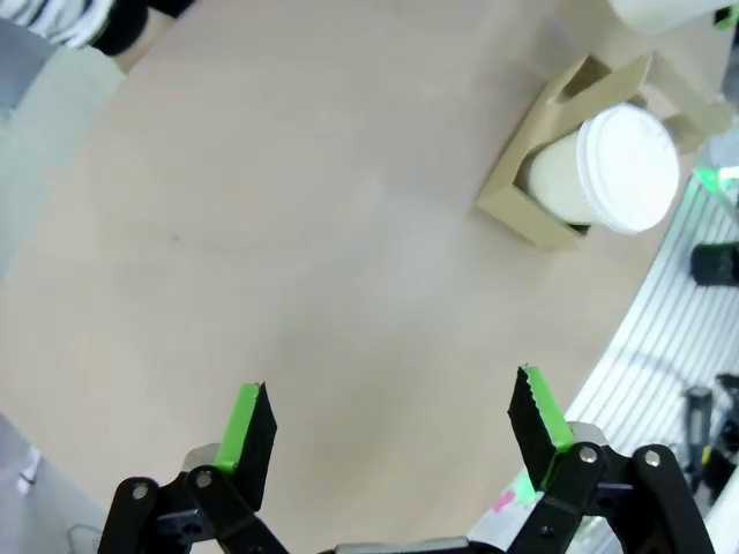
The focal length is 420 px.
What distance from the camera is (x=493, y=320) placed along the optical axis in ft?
1.333

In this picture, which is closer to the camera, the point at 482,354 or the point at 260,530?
the point at 260,530

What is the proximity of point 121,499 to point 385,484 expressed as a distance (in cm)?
36.1

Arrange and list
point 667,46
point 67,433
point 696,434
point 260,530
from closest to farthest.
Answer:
point 260,530 < point 67,433 < point 667,46 < point 696,434

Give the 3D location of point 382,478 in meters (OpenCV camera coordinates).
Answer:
(0.014, 0.201, 0.400)

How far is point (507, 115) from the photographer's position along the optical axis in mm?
405

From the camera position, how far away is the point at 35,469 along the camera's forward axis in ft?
3.898

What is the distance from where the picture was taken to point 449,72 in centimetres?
39.9

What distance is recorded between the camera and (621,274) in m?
0.419

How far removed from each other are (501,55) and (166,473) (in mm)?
586

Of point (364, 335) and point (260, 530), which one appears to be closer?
point (260, 530)

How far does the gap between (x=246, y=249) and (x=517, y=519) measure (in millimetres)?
518

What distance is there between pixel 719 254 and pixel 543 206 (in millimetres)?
469

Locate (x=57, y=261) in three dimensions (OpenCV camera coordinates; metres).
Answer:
(-0.341, -0.024, 0.369)

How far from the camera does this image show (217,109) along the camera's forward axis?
1.251ft

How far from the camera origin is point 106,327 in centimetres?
37.6

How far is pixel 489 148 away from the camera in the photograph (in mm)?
403

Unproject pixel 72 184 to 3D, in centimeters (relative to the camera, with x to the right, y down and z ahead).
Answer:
(-32.5, -10.8, 36.8)

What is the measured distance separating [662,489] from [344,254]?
34.3 centimetres

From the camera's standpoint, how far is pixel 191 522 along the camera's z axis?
87 millimetres

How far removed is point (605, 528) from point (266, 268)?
2.307 ft

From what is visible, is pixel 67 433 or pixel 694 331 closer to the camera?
pixel 67 433

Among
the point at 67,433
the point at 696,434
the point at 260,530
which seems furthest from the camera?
the point at 696,434
